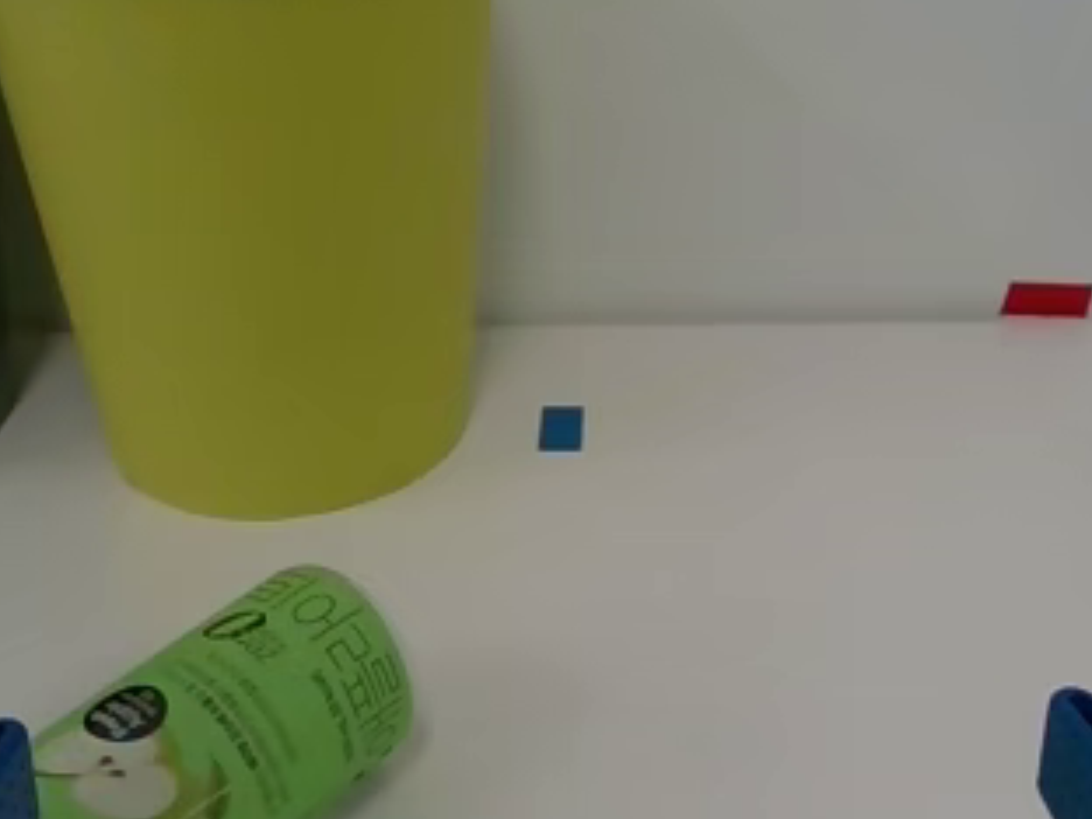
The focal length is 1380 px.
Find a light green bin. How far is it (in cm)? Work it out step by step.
Location: (250, 194)
Edges: (33, 199), (484, 177)
Span in the image = sqrt((484 - 33)^2 + (199 - 177)^2) = 452 px
True span: about 16.8 cm
Distance from the camera = focal length * true span / span in the image = 1380 * 16.8 / 452 = 51.3 cm
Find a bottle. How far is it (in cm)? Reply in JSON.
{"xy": [176, 817], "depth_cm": 34.2}
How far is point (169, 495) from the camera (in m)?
0.550
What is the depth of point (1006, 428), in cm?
60.0
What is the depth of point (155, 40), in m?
0.432
